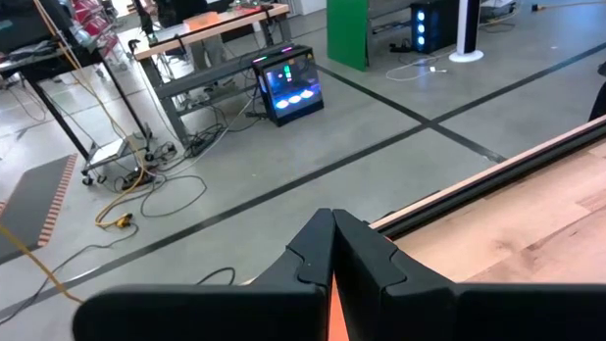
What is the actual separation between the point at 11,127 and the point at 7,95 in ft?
4.472

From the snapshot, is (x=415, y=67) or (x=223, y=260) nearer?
(x=223, y=260)

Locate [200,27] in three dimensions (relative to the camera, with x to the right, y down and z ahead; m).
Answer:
(-0.778, -1.083, 2.397)

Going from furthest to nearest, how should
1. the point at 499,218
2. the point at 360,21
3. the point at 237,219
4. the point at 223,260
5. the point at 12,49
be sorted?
the point at 360,21 > the point at 12,49 > the point at 237,219 > the point at 223,260 > the point at 499,218

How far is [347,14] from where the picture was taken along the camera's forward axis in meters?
3.227

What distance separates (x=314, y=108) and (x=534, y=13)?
288.8 centimetres

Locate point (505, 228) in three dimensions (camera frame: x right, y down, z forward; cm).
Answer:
(27.1, 7.8, 42.2)

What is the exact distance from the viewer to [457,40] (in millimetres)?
3029

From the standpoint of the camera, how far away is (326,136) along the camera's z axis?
2423mm

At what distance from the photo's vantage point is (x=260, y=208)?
1.912 meters

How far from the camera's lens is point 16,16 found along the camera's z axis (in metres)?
2.059

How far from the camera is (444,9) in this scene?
309.2 centimetres

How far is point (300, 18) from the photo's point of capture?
545.4 cm

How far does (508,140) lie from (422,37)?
184.0 centimetres

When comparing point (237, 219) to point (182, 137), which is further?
point (182, 137)

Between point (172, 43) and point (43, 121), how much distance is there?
321.7cm

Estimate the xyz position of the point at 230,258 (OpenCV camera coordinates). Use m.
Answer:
(-0.374, 0.454, 1.640)

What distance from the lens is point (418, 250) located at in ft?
1.388

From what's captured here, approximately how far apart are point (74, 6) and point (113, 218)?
156.3 cm

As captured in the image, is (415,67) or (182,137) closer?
(182,137)

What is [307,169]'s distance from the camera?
7.016ft

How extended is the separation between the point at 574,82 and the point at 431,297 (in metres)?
3.016

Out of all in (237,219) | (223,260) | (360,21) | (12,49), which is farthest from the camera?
(360,21)
